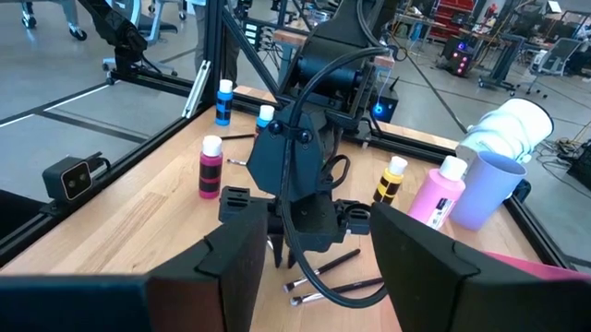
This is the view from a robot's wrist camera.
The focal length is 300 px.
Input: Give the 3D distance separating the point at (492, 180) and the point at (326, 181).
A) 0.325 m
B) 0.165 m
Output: A) 0.325 m
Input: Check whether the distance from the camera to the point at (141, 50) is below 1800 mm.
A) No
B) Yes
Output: B) Yes
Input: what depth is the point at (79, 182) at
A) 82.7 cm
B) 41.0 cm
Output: B) 41.0 cm
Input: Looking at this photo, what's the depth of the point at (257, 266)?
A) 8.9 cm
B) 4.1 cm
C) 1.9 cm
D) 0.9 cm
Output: A) 8.9 cm
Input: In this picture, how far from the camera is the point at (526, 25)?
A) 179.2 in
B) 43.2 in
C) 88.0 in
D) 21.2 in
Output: A) 179.2 in
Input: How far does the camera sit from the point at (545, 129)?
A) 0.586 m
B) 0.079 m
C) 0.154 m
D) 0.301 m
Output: A) 0.586 m
